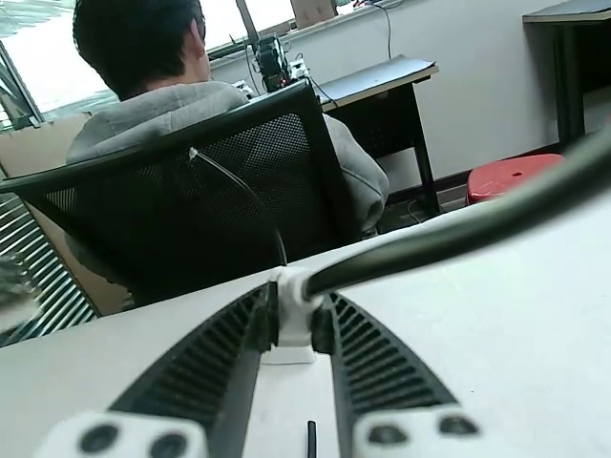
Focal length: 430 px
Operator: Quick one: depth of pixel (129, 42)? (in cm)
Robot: 68.0 centimeters
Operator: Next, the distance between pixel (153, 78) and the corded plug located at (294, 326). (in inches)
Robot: 27.4 inches
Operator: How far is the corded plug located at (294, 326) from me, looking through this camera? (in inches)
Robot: 5.0 inches
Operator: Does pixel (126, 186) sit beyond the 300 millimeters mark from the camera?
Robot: yes
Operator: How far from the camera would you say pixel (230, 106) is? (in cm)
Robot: 65.4 centimeters
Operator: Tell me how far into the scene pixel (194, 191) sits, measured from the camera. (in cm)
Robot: 66.1 centimeters
